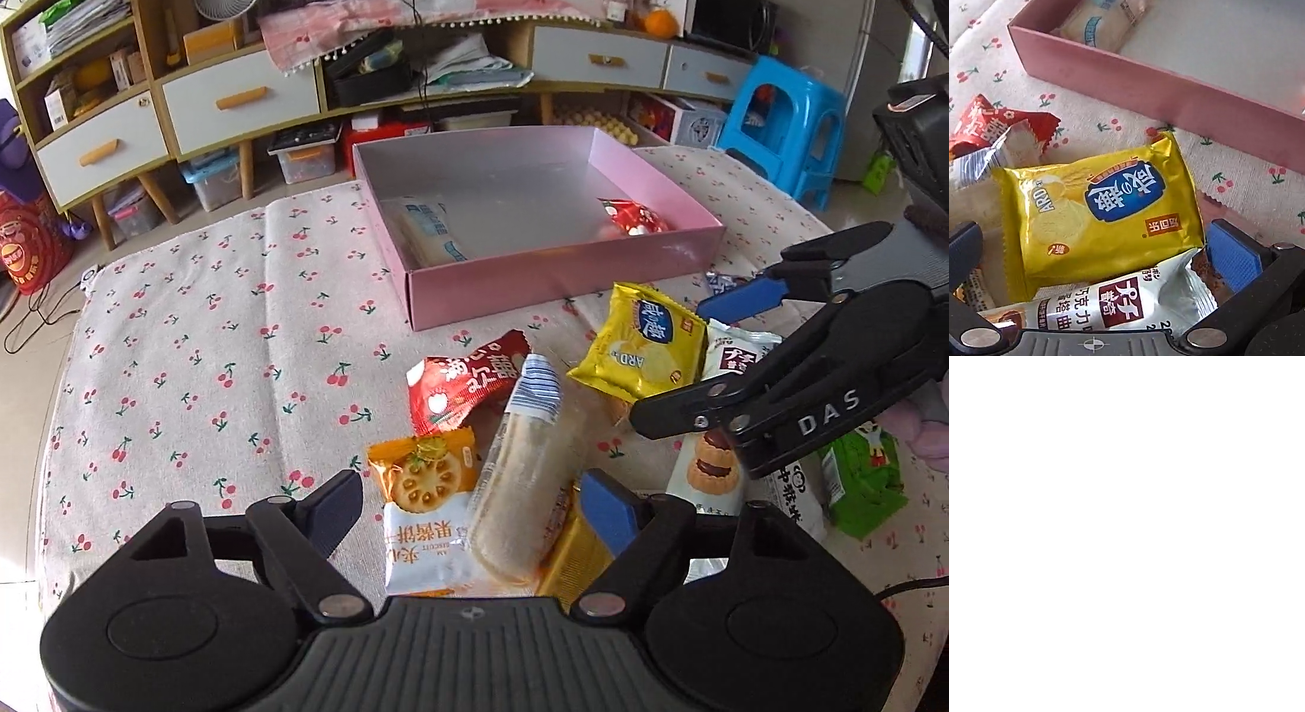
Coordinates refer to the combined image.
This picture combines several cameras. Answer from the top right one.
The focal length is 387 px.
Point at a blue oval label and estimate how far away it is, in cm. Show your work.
Pixel: (1099, 215)
Endpoints: (1089, 208), (1159, 172)
Size in pixels = sqrt((1159 - 1089)**2 + (208 - 172)**2) = 79 px
Real size ~ 3.2 cm
Distance = focal length * real size / size in pixels = 387 * 3.2 / 79 = 15.7 cm
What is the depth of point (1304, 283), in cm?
7.6
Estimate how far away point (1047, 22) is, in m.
0.257
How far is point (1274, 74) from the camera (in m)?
0.242
